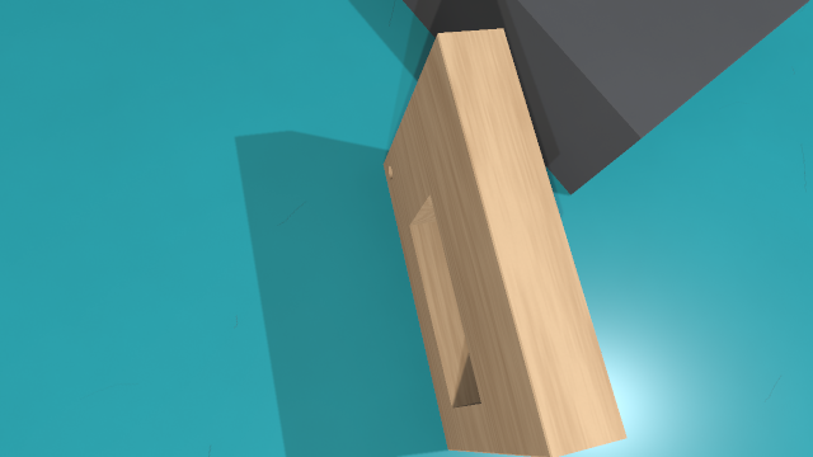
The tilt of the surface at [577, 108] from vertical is 0 deg.
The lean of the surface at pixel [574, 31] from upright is 90 deg.
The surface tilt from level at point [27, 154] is 0 deg.
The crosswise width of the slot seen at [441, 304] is 4 cm.
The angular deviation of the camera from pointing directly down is 22 deg.
